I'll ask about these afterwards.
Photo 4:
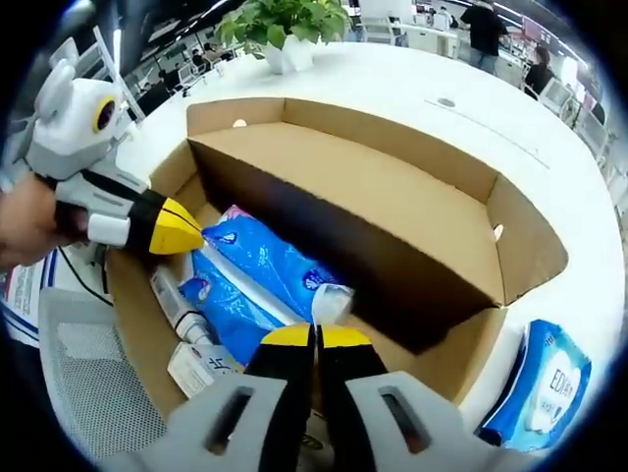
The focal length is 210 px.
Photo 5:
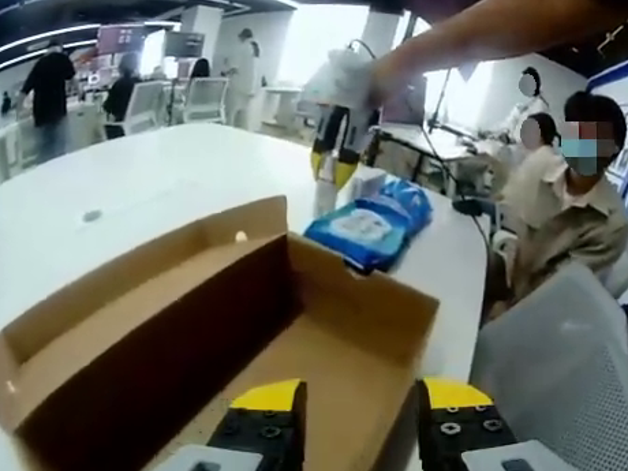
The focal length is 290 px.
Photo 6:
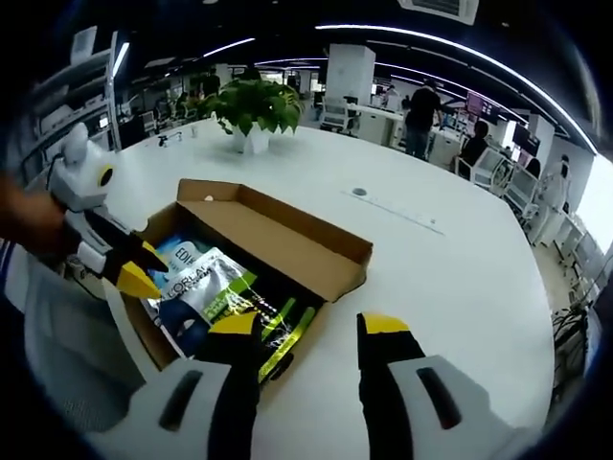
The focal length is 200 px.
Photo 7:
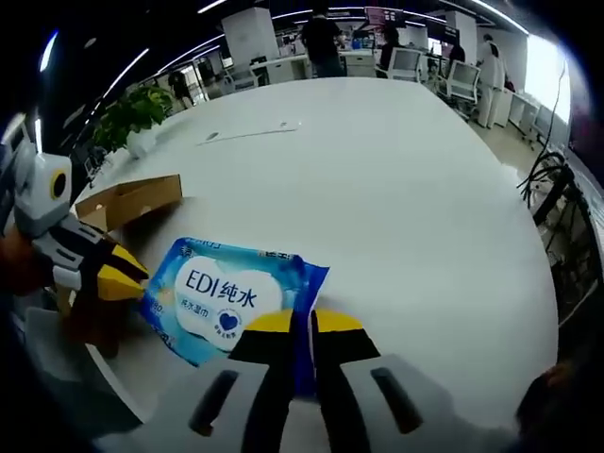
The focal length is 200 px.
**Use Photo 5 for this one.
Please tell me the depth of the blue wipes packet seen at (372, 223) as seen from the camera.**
The blue wipes packet seen at (372, 223) has a depth from the camera of 437 mm.

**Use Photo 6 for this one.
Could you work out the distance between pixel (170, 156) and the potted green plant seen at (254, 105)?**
The real-world distance between pixel (170, 156) and the potted green plant seen at (254, 105) is approximately 492 mm.

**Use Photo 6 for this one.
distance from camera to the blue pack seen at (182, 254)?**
Along the camera's viewing axis, the blue pack seen at (182, 254) is 268 mm out.

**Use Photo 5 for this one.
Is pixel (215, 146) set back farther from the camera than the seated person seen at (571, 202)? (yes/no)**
Yes.

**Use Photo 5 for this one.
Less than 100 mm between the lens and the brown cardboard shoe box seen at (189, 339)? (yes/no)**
No.

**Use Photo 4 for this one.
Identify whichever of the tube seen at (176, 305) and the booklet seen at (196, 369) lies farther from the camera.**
For the tube seen at (176, 305) versus the booklet seen at (196, 369), the deeper object is the tube.

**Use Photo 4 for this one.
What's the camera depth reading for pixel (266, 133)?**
Measured from the camera, pixel (266, 133) is 208 mm away.

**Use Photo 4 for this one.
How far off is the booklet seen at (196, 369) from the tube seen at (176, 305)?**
The straight-line distance between the tube seen at (176, 305) and the booklet seen at (196, 369) is 84 mm.

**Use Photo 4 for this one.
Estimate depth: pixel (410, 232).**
Seen from the camera, pixel (410, 232) lies at a depth of 87 mm.

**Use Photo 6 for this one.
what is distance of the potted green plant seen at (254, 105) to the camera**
Relative to the camera, the potted green plant seen at (254, 105) sits at a depth of 567 mm.

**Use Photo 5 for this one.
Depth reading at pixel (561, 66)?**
The depth of pixel (561, 66) is 2523 mm.

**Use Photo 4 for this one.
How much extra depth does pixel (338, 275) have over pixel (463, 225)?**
Pixel (338, 275) is farther from the camera than pixel (463, 225) by 34 mm.

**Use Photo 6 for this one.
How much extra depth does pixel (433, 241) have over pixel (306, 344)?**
Pixel (433, 241) sits deeper in the scene than pixel (306, 344), by 167 mm.

